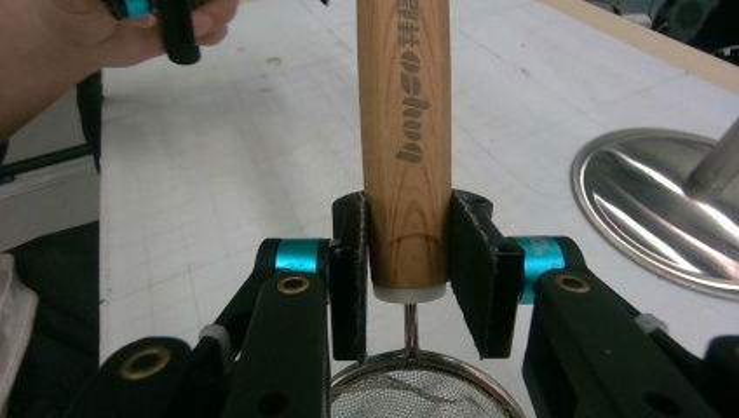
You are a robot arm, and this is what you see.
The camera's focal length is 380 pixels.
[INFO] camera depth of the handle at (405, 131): 8.6 cm
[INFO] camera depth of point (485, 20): 44.0 cm
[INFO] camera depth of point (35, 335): 30.5 cm
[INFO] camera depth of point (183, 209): 26.5 cm
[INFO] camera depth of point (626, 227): 22.8 cm
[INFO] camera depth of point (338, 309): 8.3 cm
